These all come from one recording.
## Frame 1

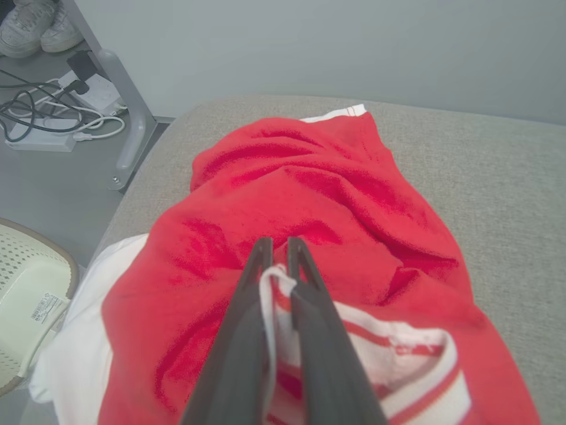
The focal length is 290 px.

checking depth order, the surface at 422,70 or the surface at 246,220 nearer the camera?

the surface at 246,220

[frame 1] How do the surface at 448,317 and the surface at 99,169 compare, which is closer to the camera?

the surface at 448,317

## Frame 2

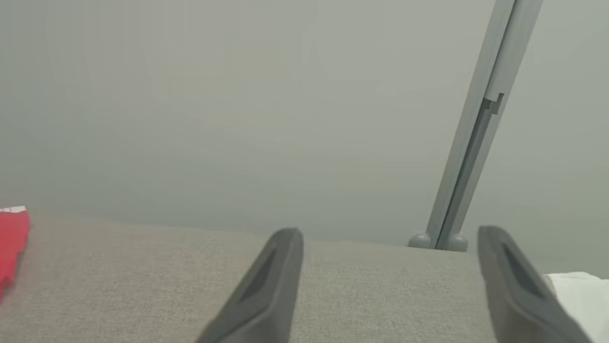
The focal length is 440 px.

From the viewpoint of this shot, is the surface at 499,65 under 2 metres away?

yes

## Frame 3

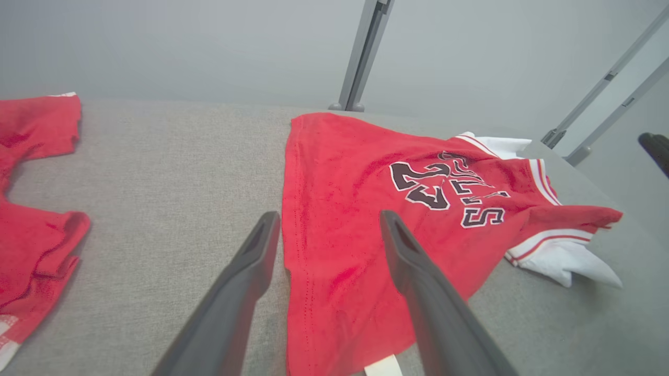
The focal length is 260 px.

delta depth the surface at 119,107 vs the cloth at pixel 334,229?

0.077 metres

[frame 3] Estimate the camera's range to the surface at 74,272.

0.168 metres

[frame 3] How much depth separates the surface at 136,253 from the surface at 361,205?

0.077 metres

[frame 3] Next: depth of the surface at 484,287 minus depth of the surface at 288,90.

-0.410 metres

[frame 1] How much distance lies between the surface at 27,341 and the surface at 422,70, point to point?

0.878 metres

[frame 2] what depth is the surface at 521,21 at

0.620 metres

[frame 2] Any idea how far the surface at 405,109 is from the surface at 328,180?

0.161 metres

